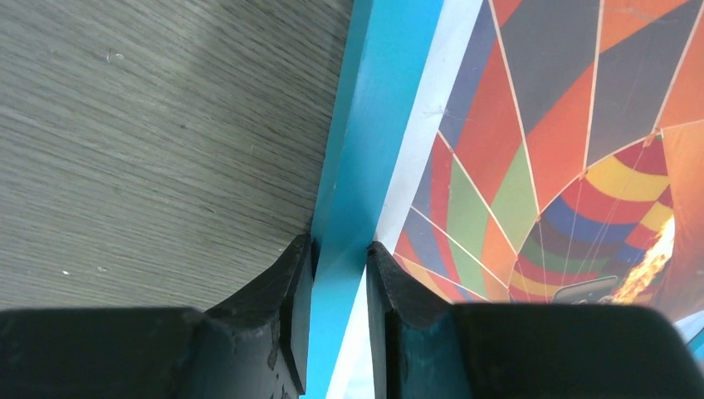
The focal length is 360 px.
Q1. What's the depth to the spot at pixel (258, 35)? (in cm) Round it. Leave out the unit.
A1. 11

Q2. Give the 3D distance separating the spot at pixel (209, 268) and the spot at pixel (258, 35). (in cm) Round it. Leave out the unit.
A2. 9

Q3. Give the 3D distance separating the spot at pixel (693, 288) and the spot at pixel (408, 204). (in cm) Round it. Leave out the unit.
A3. 23

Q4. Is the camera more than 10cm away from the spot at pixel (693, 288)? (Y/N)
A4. Y.

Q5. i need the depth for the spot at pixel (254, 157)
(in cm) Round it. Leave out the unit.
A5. 13

